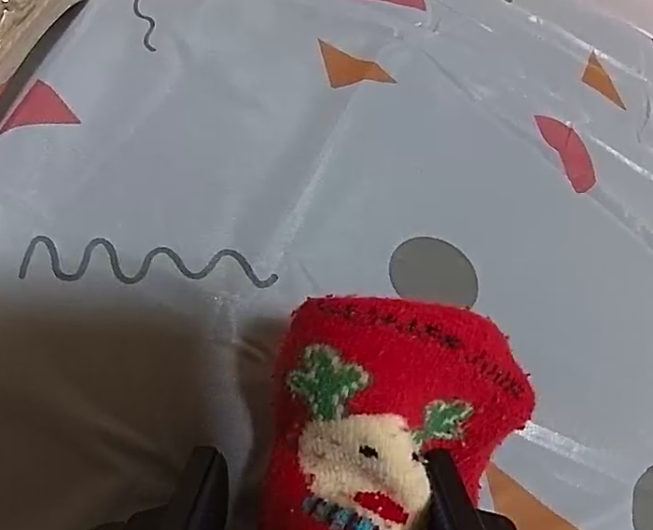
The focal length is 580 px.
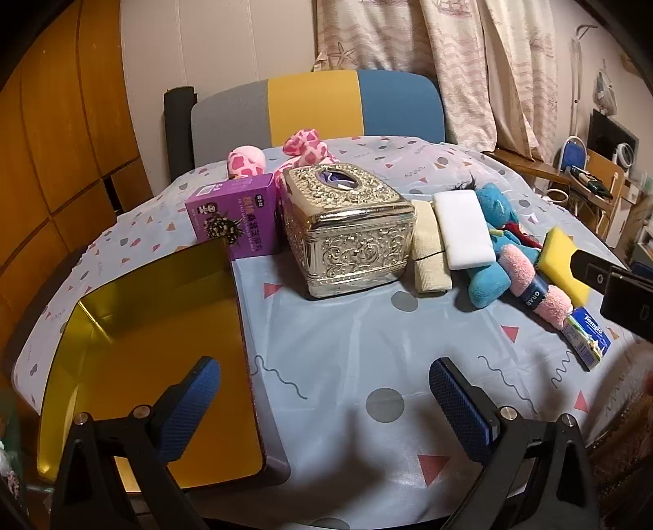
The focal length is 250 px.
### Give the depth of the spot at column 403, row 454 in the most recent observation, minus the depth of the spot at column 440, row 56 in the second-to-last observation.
-7 centimeters

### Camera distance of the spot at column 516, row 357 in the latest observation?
19 centimeters

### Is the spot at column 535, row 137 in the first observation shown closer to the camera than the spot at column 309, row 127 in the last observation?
yep

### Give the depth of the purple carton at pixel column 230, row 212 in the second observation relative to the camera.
29 centimeters

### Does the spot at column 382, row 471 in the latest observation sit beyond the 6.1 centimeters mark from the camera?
yep

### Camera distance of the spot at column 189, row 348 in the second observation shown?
23 centimeters

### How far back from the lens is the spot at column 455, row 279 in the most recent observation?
28 centimeters

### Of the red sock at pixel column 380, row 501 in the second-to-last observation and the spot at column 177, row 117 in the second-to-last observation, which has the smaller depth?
the red sock at pixel column 380, row 501 in the second-to-last observation

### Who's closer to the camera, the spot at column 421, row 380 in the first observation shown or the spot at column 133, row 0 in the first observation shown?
the spot at column 421, row 380 in the first observation shown

